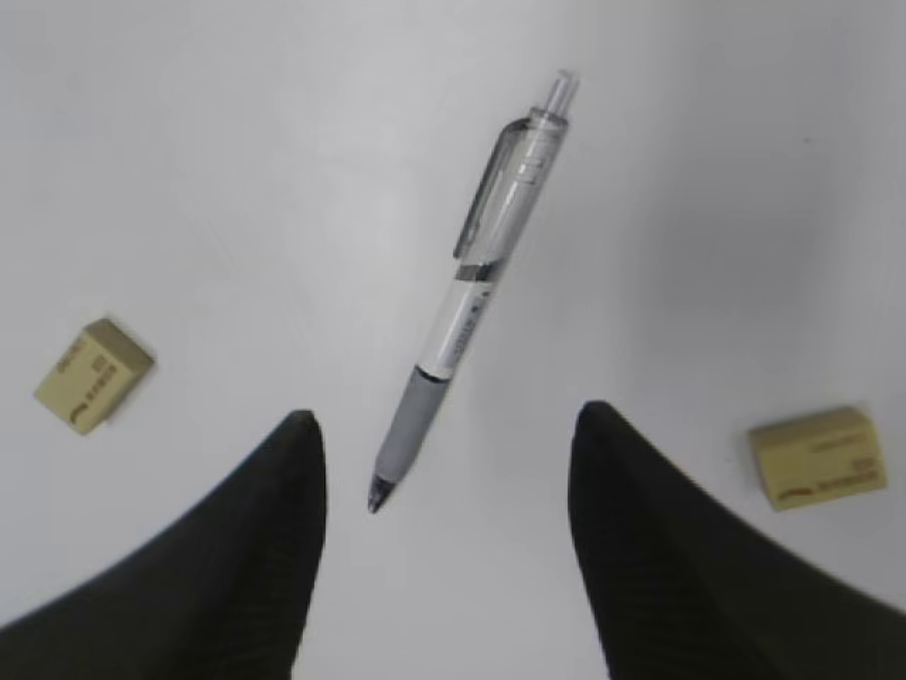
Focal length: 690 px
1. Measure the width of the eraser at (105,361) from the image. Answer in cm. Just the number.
2
